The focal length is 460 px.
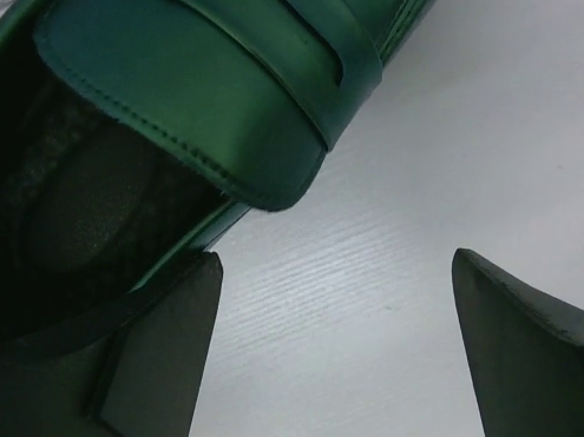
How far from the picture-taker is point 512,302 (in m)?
0.095

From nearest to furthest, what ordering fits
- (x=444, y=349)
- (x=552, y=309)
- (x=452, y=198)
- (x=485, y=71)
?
(x=552, y=309)
(x=485, y=71)
(x=452, y=198)
(x=444, y=349)

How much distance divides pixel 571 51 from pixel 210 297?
0.189 m

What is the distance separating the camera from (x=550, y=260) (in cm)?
23.4

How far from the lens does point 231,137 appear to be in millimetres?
107

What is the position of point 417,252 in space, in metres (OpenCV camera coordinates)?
(0.064, 0.017, 0.231)

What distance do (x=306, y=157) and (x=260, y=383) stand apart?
17.7 cm

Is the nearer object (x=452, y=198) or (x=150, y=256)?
(x=150, y=256)

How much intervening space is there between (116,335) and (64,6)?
0.074 m

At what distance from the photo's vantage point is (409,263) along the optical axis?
9.19 inches

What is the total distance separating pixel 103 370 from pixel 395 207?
0.167m

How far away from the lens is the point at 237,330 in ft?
0.809

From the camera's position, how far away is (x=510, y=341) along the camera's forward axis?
96mm

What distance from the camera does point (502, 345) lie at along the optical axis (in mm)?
101

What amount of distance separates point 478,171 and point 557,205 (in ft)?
0.157

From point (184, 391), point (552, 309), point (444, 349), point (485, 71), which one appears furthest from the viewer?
point (444, 349)

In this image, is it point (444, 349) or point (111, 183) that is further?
point (444, 349)

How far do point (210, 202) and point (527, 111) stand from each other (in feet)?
0.527

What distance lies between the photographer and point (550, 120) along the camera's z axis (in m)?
0.207

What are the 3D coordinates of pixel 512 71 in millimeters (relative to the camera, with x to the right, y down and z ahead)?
(100, -67, 199)

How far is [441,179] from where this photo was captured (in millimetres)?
217

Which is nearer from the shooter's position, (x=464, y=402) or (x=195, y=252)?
(x=195, y=252)

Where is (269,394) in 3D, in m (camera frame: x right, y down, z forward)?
(-0.012, 0.098, 0.262)
